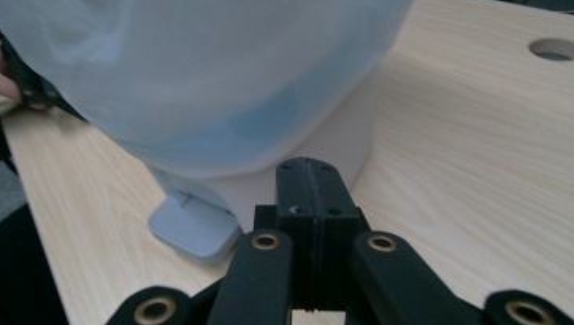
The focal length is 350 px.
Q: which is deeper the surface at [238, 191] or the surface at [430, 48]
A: surface at [430, 48]
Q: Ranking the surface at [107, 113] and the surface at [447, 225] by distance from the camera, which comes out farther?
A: surface at [447, 225]
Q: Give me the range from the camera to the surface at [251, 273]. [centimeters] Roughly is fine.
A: 6
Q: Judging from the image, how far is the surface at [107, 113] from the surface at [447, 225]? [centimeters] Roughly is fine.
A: 23
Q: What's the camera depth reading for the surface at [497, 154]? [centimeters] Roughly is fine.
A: 29
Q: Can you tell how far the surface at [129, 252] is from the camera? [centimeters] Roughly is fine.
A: 26
